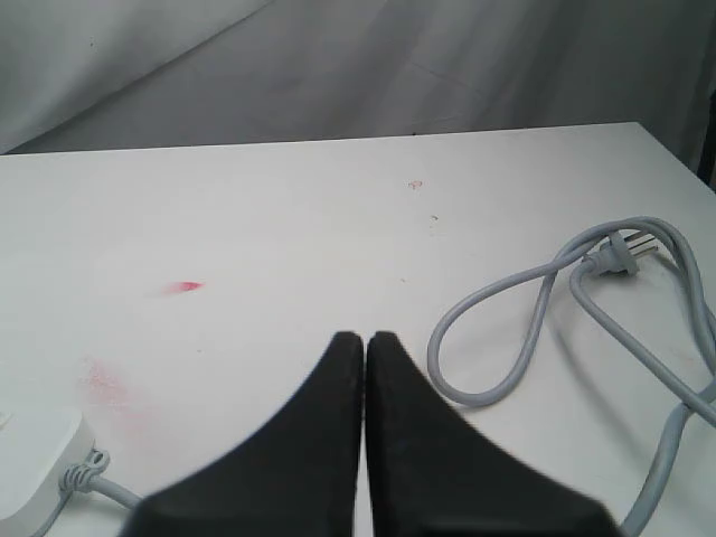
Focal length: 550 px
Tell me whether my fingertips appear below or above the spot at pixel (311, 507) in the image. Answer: Above.
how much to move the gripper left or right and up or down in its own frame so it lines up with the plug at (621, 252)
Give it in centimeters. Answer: Right: 19.1 cm, down: 7.1 cm.
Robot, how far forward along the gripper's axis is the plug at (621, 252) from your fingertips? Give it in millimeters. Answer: 268 mm.
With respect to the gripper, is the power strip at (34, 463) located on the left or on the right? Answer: Left.
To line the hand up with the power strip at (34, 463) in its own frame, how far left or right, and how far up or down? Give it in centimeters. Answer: Left: 16.5 cm, down: 13.1 cm.
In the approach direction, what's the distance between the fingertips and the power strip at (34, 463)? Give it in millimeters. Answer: 128 mm.
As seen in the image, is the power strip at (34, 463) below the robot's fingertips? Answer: Yes.
